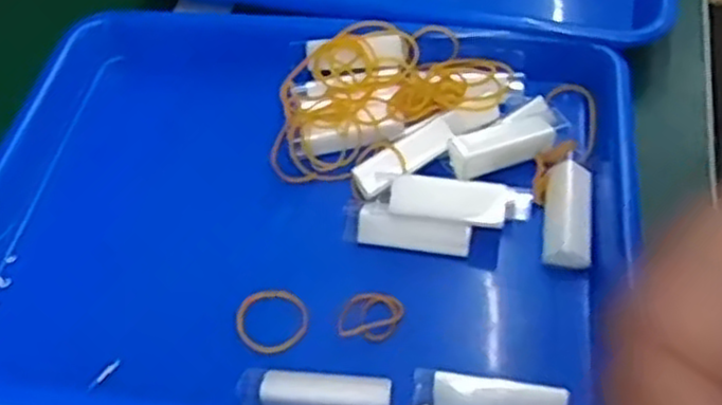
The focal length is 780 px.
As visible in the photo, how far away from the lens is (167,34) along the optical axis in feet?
1.540

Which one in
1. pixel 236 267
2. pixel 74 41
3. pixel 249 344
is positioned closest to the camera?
pixel 249 344

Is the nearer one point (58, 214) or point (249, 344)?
point (249, 344)

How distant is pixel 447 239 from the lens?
0.383 meters

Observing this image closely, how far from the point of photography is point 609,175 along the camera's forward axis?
0.394 m

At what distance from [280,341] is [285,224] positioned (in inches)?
2.86

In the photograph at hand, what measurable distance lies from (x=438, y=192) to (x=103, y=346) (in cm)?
17.7

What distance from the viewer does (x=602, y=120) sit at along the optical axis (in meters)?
0.422

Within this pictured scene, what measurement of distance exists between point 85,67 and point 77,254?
11.5cm

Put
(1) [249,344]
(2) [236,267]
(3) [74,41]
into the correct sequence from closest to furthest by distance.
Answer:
(1) [249,344], (2) [236,267], (3) [74,41]

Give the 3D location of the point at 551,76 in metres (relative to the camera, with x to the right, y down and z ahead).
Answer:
(0.109, -0.072, 0.445)

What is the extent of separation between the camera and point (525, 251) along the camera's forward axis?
384mm

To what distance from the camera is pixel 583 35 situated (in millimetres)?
436

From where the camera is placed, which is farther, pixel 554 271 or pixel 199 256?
pixel 199 256

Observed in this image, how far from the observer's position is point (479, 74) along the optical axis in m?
0.433

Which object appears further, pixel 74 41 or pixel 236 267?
pixel 74 41

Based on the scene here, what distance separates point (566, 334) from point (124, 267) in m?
0.229

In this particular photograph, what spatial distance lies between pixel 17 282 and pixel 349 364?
17.9 cm

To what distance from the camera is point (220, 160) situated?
451 millimetres

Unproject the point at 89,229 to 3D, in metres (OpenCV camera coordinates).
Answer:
(-0.149, 0.015, 0.431)

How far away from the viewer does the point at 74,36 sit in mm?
467

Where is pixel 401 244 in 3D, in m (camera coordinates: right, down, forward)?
(0.020, 0.021, 0.389)

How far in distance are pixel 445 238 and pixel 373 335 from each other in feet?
0.191
